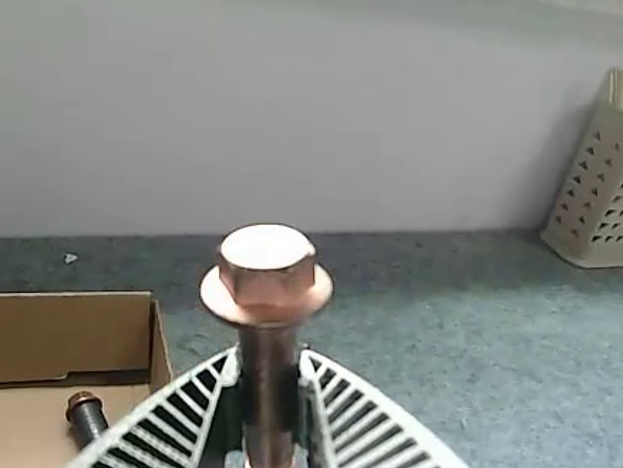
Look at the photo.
(1) Find the distance between the bolt at (268, 353) and the camera. Use centimetres. Just the number.
Solution: 11.3
(2) I'm wondering how far the bolt at (268, 353) is from the spot at pixel (265, 54). Use centimetres. Just the number.
Solution: 41.6
(3) What distance is the spot at pixel (265, 54) from the camera at, in centimetres? Just the number.
Solution: 49.8
(4) Depth of the spot at pixel (105, 178) from the viewer, in centimetres? Just the number.
Solution: 50.4
(5) Camera distance of the spot at pixel (70, 10), in centimetres? Just the number.
Solution: 43.1
(6) For this image, determine the depth of the spot at pixel (606, 367). Use centimetres. Just the number.
Solution: 53.0
